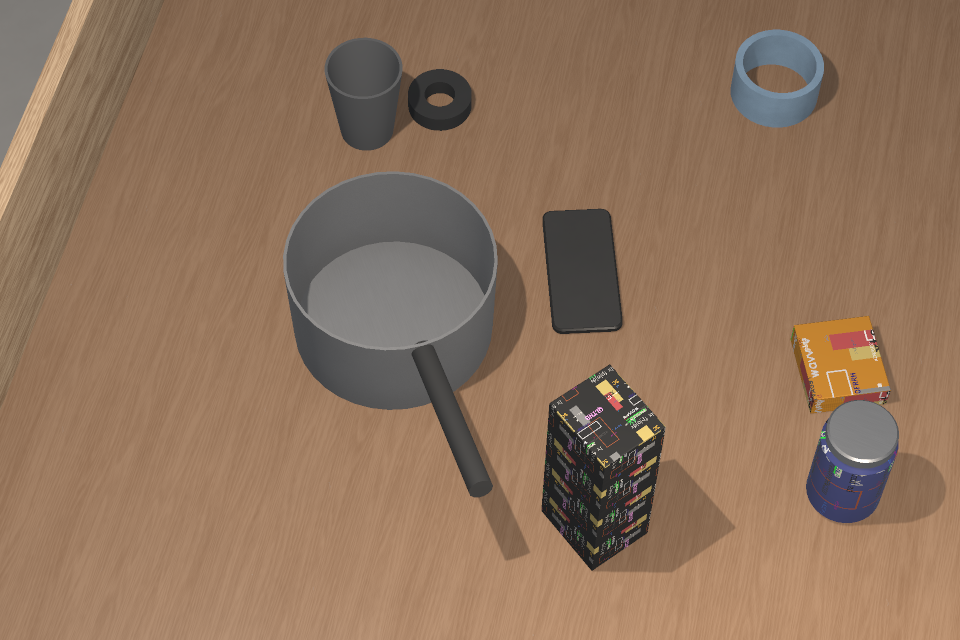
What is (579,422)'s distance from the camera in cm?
178.9

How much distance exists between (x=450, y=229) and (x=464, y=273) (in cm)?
5.3

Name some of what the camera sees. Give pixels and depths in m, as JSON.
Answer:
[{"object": "cup", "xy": [364, 90], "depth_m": 2.191}]

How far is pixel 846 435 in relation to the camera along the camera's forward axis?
6.163ft

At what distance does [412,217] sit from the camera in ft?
6.848

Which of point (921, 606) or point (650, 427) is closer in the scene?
point (650, 427)

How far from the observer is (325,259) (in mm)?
2099

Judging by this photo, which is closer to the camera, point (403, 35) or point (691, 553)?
point (691, 553)

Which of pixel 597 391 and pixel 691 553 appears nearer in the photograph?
pixel 597 391

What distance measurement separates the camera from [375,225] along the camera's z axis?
6.882 feet

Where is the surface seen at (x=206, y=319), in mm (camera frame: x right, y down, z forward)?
(-267, 0, 2078)

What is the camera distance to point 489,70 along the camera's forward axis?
224.5 centimetres

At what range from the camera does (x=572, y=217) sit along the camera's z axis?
2.136m

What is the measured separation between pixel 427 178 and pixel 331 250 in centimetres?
13.5

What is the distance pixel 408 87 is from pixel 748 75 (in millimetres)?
359

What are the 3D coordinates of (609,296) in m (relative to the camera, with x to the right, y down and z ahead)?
(0.127, -0.023, 2.087)

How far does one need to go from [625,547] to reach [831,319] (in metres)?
0.327

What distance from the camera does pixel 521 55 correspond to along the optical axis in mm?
2256
